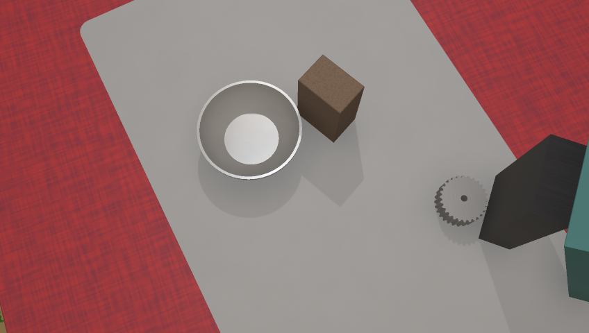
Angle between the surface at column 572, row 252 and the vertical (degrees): 0
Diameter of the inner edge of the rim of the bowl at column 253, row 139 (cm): 10.5
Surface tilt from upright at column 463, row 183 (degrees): 90
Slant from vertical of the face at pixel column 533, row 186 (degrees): 0
